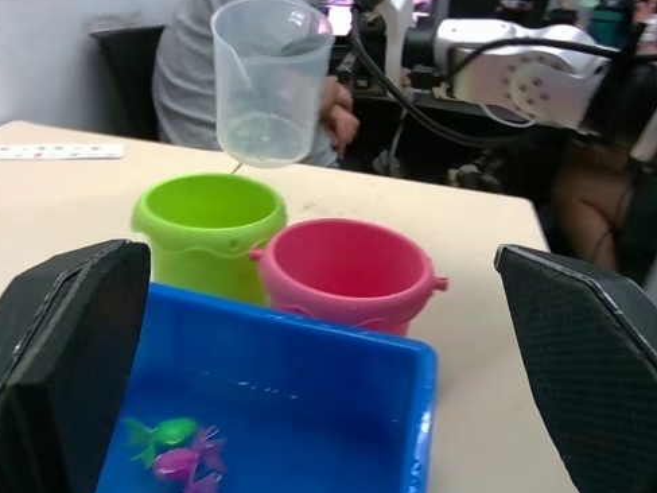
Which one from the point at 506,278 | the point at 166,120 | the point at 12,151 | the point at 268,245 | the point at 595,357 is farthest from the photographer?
the point at 166,120

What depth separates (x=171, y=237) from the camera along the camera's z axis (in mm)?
349

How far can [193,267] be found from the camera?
1.160ft

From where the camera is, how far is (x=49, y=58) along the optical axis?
2.696 ft

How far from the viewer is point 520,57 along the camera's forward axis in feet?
1.159

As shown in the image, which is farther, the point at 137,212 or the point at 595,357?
the point at 137,212

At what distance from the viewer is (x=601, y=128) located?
1.146 feet

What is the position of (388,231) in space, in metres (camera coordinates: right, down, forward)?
(0.040, -0.011, 0.366)

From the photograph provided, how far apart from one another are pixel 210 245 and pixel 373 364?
13.3 centimetres

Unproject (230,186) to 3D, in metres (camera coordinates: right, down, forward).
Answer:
(-0.077, -0.047, 0.414)

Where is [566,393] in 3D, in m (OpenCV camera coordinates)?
(0.033, 0.021, 0.076)

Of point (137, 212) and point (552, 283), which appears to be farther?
point (137, 212)

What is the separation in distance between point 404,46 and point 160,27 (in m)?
0.785

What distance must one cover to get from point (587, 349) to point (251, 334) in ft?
0.781

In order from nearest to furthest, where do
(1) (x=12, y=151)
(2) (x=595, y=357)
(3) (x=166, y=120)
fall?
1. (2) (x=595, y=357)
2. (1) (x=12, y=151)
3. (3) (x=166, y=120)

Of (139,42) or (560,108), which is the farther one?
(139,42)

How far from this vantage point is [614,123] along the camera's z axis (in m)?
0.341

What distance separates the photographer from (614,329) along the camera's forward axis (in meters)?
0.067

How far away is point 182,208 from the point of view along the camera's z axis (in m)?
0.412

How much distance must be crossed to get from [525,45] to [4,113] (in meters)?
0.723

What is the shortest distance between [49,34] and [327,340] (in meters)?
0.792

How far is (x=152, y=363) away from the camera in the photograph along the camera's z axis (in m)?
0.315

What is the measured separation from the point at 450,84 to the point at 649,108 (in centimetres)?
12.9
